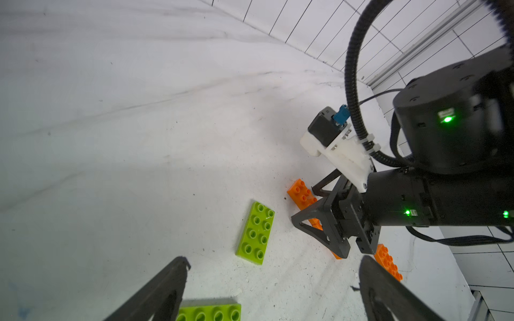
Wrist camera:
- Making a collage where they overlap and the real depth order is kept, which of the lime-green studded plastic brick at x=252, y=244 or the orange brick at x=384, y=259 goes behind?
- the orange brick
- If you ran a tape measure from the lens to each object, which of the orange brick at x=384, y=259 or the lime-green studded plastic brick at x=252, y=244 would give the smaller reading?
- the lime-green studded plastic brick
- Is it true that the orange brick at x=384, y=259 is anywhere but the left half of the image?
- yes
- In this frame rotated by 180 degrees, is the orange brick at x=384, y=259 to the right or left of the lime-green studded plastic brick at x=252, y=244?
- left
